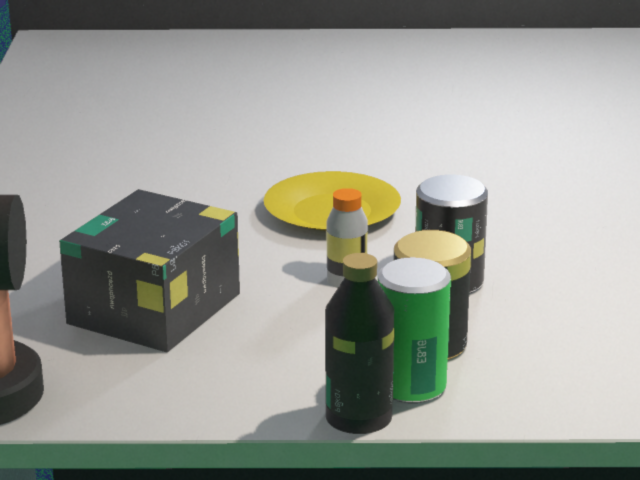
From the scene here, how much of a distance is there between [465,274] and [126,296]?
331 mm

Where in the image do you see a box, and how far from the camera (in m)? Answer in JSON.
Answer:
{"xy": [150, 269], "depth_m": 1.530}

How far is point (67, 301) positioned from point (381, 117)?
64.9 cm

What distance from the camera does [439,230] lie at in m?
1.629

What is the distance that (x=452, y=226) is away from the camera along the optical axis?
162.4 centimetres

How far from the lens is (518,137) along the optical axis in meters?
2.048

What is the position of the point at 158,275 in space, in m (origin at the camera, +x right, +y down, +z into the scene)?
(-0.154, 0.034, 1.528)

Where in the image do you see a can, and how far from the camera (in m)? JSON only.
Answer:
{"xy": [418, 327], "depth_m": 1.439}

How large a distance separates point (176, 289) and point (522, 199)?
0.508 metres

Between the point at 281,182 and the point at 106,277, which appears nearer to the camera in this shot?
the point at 106,277

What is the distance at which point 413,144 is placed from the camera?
202.9 centimetres

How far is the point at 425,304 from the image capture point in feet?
4.692

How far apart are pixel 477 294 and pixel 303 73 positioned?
2.250 feet

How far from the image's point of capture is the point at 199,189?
6.262 feet

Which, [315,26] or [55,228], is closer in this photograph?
[55,228]

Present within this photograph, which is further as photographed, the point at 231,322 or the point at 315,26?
the point at 315,26

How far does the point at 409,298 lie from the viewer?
4.680 ft

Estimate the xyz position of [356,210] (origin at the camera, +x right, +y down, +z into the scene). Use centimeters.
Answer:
(3.8, -3.1, 165.2)

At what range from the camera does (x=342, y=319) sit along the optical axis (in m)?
1.389
